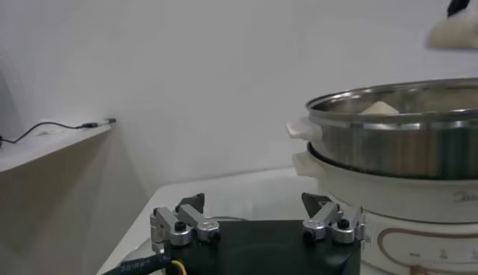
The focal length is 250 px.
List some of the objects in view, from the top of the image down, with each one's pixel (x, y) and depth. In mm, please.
- stainless steel steamer pot: [433, 134]; 243 mm
- white electric cooker: [414, 226]; 278 mm

